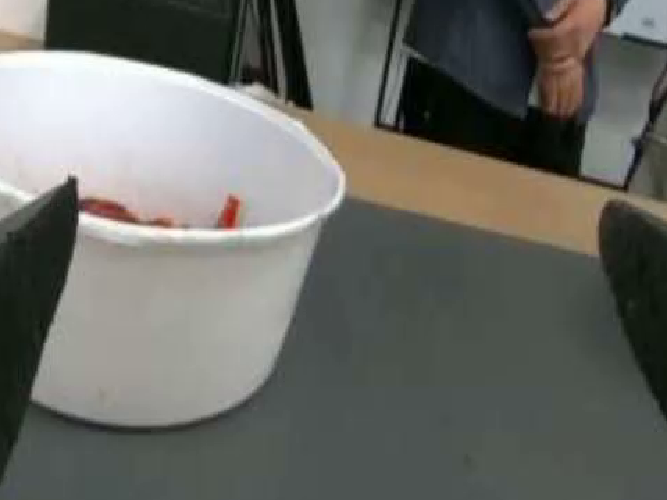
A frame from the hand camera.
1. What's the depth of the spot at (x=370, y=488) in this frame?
approx. 13.8 inches
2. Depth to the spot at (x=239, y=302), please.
approx. 12.6 inches
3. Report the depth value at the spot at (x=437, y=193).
approx. 30.2 inches
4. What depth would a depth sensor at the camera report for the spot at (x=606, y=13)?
approx. 49.5 inches
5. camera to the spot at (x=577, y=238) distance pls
approx. 30.4 inches
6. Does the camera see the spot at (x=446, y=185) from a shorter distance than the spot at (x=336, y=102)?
yes
